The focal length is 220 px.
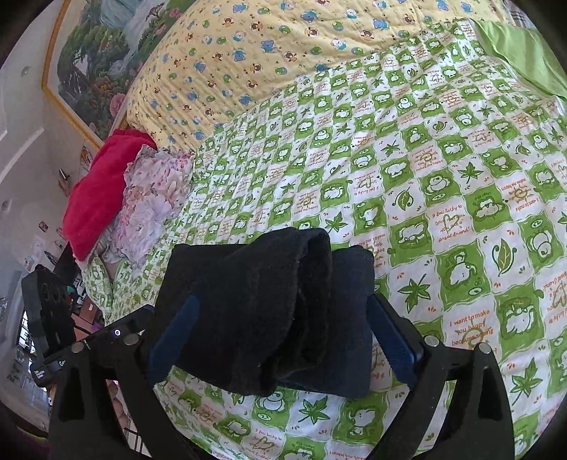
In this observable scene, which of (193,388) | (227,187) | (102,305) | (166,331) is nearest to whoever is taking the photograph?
(166,331)

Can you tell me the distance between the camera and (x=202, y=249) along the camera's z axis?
252mm

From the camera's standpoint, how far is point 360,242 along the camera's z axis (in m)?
0.212

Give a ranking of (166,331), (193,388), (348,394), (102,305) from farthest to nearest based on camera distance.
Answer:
(102,305), (193,388), (348,394), (166,331)

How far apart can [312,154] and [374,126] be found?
0.117 metres

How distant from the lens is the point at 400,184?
0.214 meters

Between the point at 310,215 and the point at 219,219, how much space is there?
21.2 cm

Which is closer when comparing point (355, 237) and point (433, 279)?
point (433, 279)

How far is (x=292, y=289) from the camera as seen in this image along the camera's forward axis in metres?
0.132

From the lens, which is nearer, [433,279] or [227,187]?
[433,279]

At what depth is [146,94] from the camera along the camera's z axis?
538mm

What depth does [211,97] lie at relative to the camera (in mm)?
536

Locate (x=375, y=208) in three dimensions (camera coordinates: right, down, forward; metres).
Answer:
(0.103, -0.027, 0.223)

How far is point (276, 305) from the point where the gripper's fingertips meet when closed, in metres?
0.012

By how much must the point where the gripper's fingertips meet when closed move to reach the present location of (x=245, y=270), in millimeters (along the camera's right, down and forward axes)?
(-28, -9, 33)

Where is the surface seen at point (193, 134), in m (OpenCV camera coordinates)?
(-0.298, -0.334, 0.644)

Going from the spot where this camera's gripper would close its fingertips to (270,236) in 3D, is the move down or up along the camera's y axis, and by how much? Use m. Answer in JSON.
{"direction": "up", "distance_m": 0.034}

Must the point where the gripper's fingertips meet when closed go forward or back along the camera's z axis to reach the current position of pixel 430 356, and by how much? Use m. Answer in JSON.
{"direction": "back", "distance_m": 0.073}

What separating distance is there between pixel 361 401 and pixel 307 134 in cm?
41.4

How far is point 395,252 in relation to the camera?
17.7 cm

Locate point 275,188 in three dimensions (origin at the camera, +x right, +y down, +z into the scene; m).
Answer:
(-0.011, -0.073, 0.354)

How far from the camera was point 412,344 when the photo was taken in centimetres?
6.5

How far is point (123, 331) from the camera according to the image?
14.3 centimetres

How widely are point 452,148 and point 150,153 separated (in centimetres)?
85.1

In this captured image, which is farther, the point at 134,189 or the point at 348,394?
the point at 134,189

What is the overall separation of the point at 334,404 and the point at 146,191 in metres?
0.739

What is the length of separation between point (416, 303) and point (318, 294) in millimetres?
80
